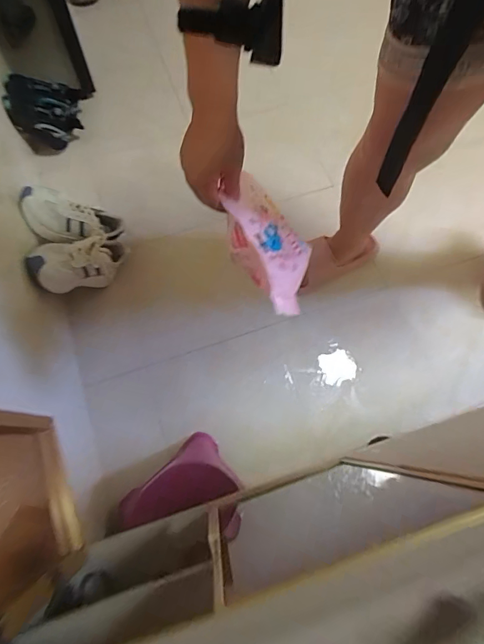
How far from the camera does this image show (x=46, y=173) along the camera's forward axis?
1032mm

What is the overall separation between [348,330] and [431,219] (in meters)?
0.38

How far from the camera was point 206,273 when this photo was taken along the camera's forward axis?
108.7 centimetres

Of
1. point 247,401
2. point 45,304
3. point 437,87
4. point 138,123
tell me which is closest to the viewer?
point 437,87

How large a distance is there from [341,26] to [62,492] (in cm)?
117.5

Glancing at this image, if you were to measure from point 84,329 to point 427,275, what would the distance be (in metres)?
0.84

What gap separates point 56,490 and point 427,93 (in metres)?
0.66

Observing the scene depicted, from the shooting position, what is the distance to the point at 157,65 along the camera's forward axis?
4.138ft

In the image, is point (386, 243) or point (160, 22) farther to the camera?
point (160, 22)

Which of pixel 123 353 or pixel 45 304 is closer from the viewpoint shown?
pixel 45 304

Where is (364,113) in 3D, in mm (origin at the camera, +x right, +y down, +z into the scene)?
(329, -565, 1106)

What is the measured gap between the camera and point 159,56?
125.9 cm

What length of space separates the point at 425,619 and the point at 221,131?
0.42m

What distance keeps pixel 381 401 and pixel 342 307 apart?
22.0 cm

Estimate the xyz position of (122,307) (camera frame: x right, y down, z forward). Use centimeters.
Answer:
(-30.1, -3.8, 102.3)

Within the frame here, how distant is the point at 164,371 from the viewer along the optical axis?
99.5cm

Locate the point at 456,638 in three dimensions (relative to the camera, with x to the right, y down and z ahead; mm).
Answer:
(57, 85, 136)

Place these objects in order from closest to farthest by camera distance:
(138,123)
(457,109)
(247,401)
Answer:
1. (457,109)
2. (247,401)
3. (138,123)

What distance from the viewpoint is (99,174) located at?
3.769 ft

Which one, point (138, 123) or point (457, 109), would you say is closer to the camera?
point (457, 109)

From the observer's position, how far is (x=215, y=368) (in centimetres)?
100.7

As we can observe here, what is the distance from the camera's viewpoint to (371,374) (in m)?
0.99

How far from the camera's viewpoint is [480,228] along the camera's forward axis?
1.08 meters
